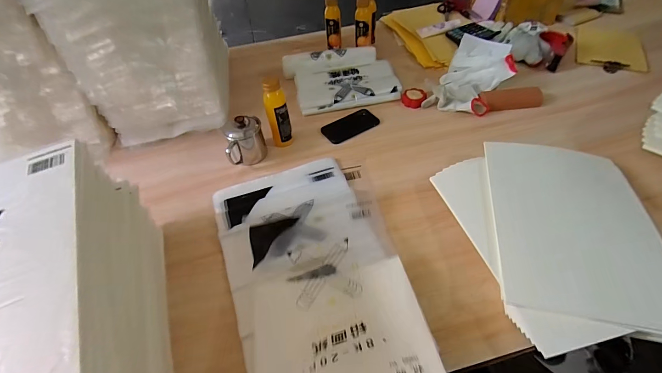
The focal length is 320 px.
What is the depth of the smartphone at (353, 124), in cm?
86.2
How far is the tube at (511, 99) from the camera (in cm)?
87.1
